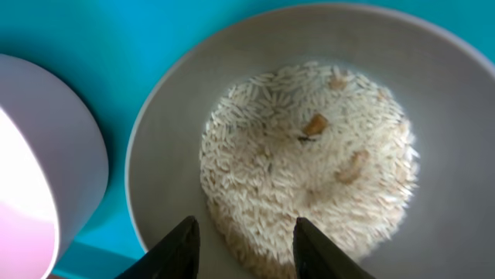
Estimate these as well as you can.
Prompt: Left of the end effector or right of it, where's the bowl at (x=54, y=163)?
Response: left

Prompt: To aim the TCP right at the bowl at (x=54, y=163), is that up or down in the image?
Response: up

